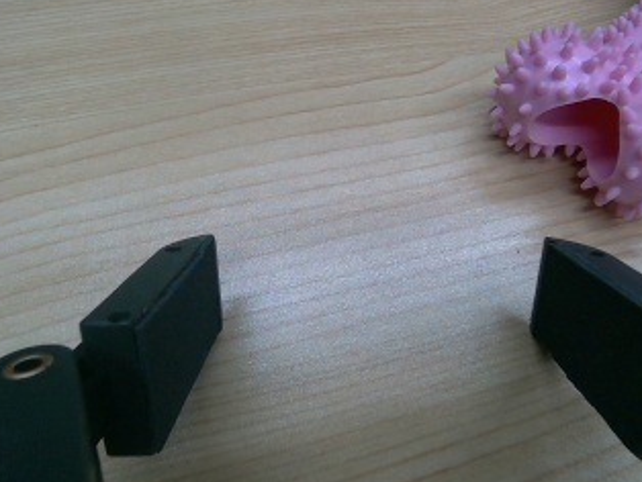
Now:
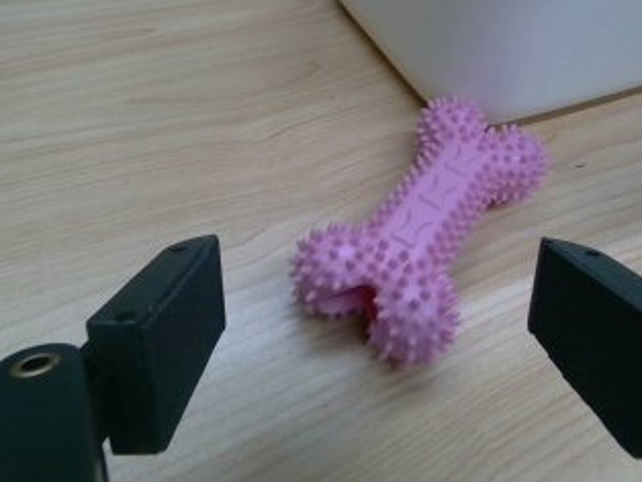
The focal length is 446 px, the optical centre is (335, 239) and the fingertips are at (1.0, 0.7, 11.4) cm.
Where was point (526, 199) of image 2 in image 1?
out of view
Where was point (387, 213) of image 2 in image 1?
[633, 23]
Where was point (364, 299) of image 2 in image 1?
[585, 131]
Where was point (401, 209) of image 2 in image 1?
out of view
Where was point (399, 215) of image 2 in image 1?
out of view
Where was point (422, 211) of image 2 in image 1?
out of view
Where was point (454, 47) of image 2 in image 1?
out of view
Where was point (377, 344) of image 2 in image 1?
[599, 184]
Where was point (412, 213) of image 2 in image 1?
out of view
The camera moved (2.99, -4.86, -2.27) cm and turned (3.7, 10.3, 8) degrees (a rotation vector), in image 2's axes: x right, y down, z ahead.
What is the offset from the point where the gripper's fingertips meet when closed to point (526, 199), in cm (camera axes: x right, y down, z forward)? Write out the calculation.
Match in image 1: out of view, so can't triangulate
Depth by eye ≈ 19.1 cm
Right of the camera = (x - centre x) * depth / focal length = (526 - 335) * 19.1 / 446 = 8.2 cm
Down from the camera = (y - centre y) * depth / focal length = (199 - 239) * 19.1 / 446 = -1.7 cm
Offset = (right, down, depth) - fingertips = (8.2, -1.7, 19.1) - (1.0, 0.7, 11.4) = (7.2, -2.4, 7.7) cm
Would closing now pinch that exact spot? no
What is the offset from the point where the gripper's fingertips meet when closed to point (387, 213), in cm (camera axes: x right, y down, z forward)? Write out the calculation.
Match in image 1: (633, 23)
Lens distortion: small
With the camera's turn undone = (633, 23) rotated by (-3.7, -10.3, -8) degrees = (496, 45)
Parallax in y = 45 - 213 = -168 px
Pixels from centre = 45 - 239 = -194 px
Depth = (focal length * move down - pixels from centre * move ahead) / parallax = (446 * (-4.86) - (-194) * (-2.27)) / (-168) = (-2167.56 - 440.38) / (-168) = -2607.94 / (-168) = 15.5 cm
Right of the camera = (x - centre x) * depth / focal length = (387 - 335) * 15.5 / 446 = 1.8 cm
Down from the camera = (y - centre y) * depth / focal length = (213 - 239) * 15.5 / 446 = -0.9 cm
Offset = (right, down, depth) - fingertips = (1.8, -0.9, 15.5) - (1.0, 0.7, 11.4) = (0.8, -1.6, 4.1) cm
Would closing now pinch that exact spot? no
